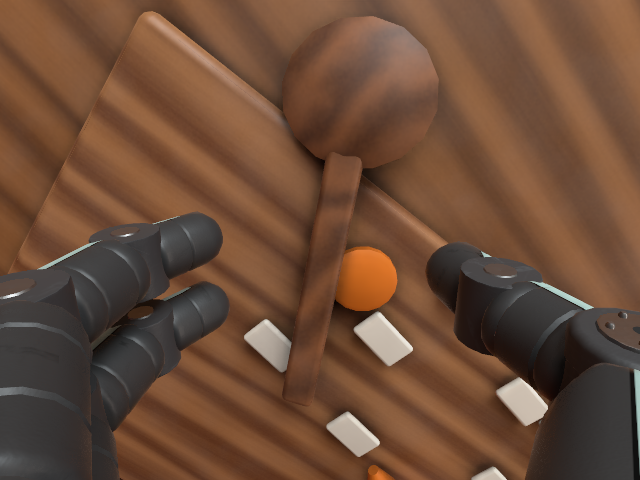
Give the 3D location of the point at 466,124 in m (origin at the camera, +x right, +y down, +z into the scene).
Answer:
(0.102, -0.080, 0.263)

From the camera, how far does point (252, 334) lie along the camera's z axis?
293 millimetres

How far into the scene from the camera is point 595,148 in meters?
0.27

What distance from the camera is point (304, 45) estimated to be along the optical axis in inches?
9.20

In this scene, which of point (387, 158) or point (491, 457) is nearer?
point (387, 158)

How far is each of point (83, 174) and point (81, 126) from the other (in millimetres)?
37

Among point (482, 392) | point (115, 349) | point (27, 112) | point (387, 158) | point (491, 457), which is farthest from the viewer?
point (491, 457)

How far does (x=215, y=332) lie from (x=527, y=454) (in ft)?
0.98

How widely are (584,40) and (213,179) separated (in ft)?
0.85

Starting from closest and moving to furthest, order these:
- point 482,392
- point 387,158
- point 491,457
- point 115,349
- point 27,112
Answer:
point 115,349
point 387,158
point 27,112
point 482,392
point 491,457

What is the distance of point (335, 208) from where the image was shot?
251 millimetres

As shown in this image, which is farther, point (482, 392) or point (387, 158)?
point (482, 392)

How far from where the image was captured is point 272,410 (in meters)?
0.34

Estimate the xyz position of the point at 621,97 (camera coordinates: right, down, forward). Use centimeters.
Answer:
(20.2, -9.6, 25.4)

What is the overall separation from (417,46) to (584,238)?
0.638ft

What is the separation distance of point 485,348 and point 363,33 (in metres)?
0.19

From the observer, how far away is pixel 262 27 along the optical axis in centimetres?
24.7

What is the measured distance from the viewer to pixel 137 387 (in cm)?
11.4

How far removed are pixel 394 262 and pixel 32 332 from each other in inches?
9.39

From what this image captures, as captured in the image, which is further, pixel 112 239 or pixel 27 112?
pixel 27 112

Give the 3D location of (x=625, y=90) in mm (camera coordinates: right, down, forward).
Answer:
(204, -100, 252)

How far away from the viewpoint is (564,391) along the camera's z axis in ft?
0.25

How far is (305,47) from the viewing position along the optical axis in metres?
0.23
